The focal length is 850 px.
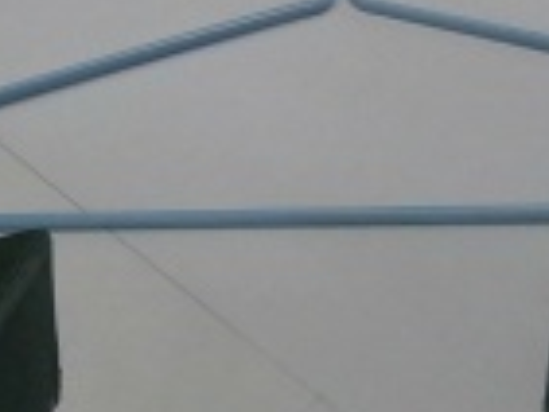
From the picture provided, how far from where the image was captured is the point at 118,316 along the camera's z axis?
0.703 feet

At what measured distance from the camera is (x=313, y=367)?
204 millimetres

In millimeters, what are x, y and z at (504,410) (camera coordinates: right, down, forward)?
(53, 47, 196)

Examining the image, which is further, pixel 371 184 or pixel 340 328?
pixel 371 184

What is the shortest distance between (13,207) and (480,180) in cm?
13.4

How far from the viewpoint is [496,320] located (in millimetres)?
213

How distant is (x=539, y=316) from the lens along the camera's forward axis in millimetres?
214

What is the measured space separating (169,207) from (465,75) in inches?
4.20

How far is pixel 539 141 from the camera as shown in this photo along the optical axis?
0.256 meters

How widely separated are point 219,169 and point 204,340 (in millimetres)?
60

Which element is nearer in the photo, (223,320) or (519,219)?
(223,320)

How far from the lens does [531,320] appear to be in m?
0.213

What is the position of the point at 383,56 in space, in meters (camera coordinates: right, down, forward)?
(0.035, -0.049, 0.285)

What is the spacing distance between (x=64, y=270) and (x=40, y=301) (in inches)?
5.41

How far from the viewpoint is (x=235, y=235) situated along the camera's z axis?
23.2 cm

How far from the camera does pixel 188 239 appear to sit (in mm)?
232

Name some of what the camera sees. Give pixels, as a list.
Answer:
- hanger (340, 211)
